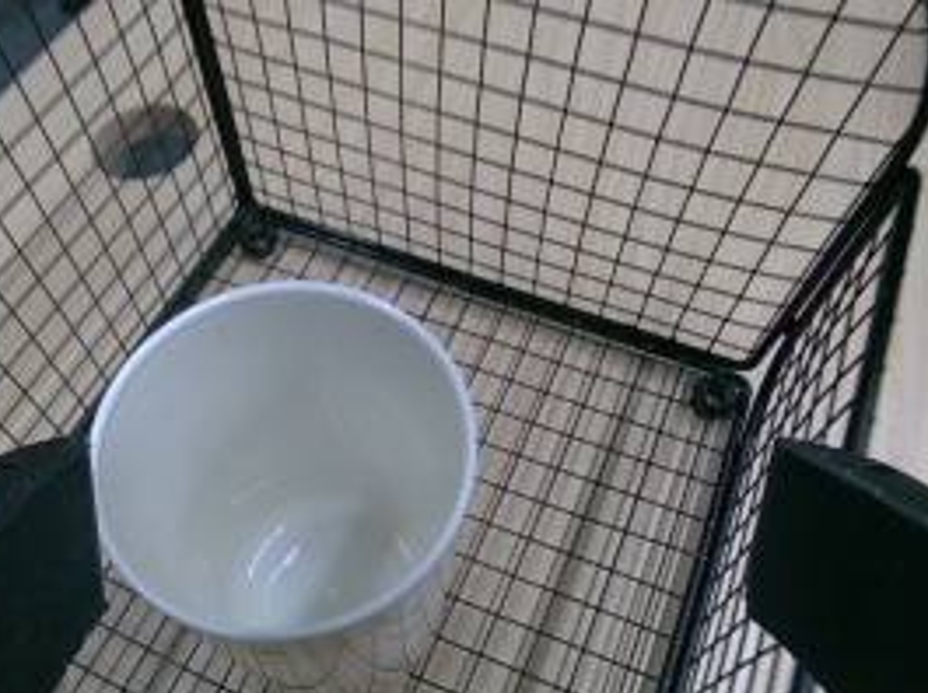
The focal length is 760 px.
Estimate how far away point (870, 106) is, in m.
0.328
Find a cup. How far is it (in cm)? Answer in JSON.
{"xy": [288, 456], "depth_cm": 22.1}
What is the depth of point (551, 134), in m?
0.332
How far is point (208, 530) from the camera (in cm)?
21.0
